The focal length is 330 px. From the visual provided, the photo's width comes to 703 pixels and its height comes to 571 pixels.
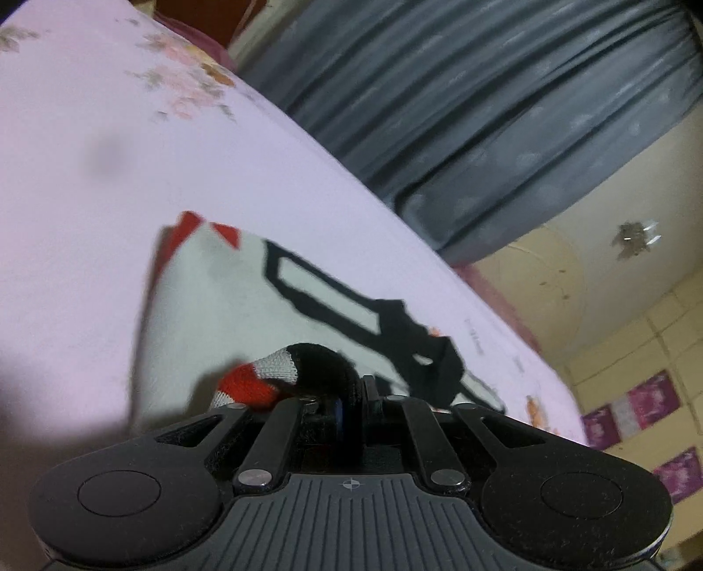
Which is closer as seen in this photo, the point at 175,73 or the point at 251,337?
the point at 251,337

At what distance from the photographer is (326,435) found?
0.323ft

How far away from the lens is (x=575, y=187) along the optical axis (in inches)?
51.96

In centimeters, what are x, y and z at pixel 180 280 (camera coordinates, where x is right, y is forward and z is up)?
(-8.2, 14.3, 1.2)

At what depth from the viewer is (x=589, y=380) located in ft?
7.850

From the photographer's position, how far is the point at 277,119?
333 millimetres

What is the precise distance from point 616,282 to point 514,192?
4.690ft

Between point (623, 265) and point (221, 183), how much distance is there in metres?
2.701

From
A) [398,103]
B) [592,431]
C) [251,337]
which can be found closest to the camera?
[251,337]

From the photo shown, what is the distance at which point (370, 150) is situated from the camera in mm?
1336

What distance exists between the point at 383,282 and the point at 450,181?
126.5 centimetres

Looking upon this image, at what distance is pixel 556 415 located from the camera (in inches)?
25.01

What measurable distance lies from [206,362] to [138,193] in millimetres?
101

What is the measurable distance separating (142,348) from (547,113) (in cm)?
164.7

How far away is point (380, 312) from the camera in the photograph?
10.84 inches

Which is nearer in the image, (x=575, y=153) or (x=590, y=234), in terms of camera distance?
(x=575, y=153)

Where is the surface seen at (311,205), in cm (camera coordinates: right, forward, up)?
(-3.6, 28.5, 8.8)

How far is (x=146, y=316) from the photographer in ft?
0.397

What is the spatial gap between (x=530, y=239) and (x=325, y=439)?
1.925m

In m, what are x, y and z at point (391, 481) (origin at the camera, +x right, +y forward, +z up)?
(0.008, 0.060, -0.036)

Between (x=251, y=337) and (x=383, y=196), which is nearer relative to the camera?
(x=251, y=337)

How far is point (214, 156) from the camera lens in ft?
0.698

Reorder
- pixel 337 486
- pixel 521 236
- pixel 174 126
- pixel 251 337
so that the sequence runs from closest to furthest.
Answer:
pixel 337 486 → pixel 251 337 → pixel 174 126 → pixel 521 236
